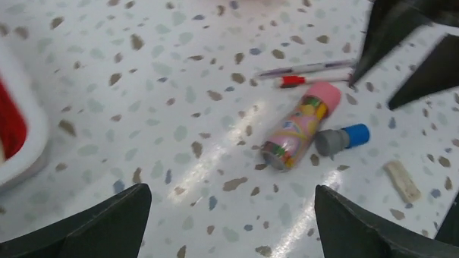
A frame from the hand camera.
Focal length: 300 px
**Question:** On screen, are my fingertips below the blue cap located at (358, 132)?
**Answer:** yes

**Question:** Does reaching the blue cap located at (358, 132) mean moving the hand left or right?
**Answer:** right

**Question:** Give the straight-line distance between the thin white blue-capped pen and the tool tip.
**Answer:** approx. 31.5 cm

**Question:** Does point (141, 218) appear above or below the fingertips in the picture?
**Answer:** below

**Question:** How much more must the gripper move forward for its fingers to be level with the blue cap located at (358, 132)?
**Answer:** approx. 17.0 cm

